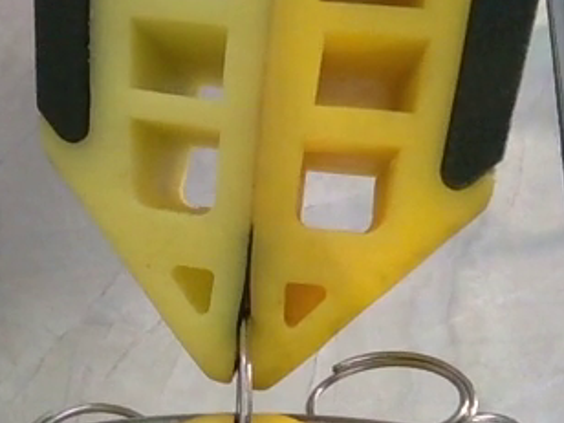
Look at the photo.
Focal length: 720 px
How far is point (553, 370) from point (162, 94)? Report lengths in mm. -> Around 225 mm, point to point.
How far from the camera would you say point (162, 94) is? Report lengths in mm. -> The depth is 76 mm.
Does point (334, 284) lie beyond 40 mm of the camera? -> Yes.
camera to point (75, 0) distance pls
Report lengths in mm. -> 73 mm.
